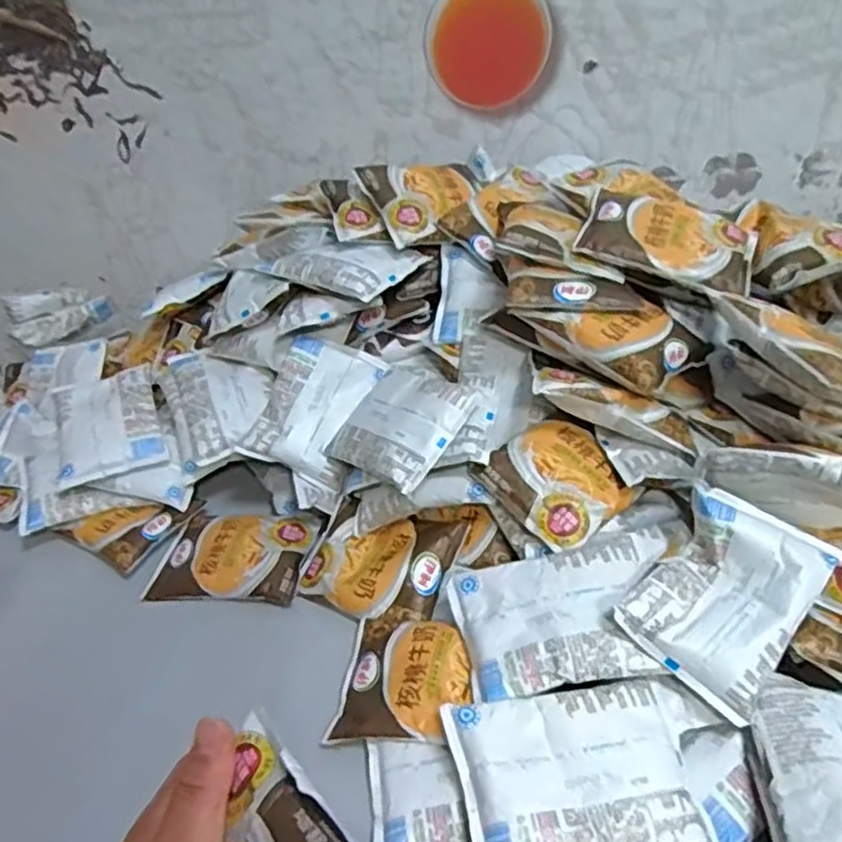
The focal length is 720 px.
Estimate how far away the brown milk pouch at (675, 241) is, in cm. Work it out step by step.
Edges: (586, 219), (751, 268)
Real size ≈ 13.1 cm
Apparent size = √((751 − 586)² + (268 − 219)²) = 172 px
Depth = focal length × real size ÷ apparent size = 720 × 13.1 ÷ 172 = 54.8 cm
